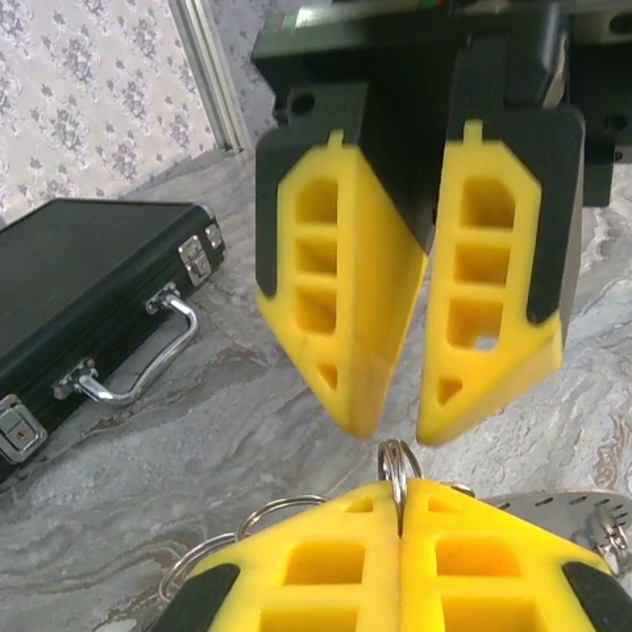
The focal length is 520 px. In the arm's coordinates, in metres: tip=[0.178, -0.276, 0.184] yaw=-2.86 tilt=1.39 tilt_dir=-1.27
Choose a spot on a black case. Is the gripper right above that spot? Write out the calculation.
Black case: pixel (59, 286)
Where the gripper would land: below the image
Offset right in the image ≈ -0.267 m
Offset up in the image ≈ 0.270 m
Image right, in the arm's axes = (cos(yaw), sin(yaw)) = (cos(-2.86), sin(-2.86)) = (-0.961, -0.278)
Image up, in the arm's axes = (-sin(yaw), cos(yaw)) = (0.278, -0.961)
Move = offset right × image right + offset up × image up = -0.267 × (-0.961, -0.278) + 0.270 × (0.278, -0.961) = (0.332, -0.185) m
Goal = tip + move = (0.178, -0.276) + (0.332, -0.185) = (0.510, -0.461) m
Distance to move = √(0.332² + (-0.185)²) = 0.380 m
Lined up (within 0.02 m)? 0.380 ≥ 0.02, so no
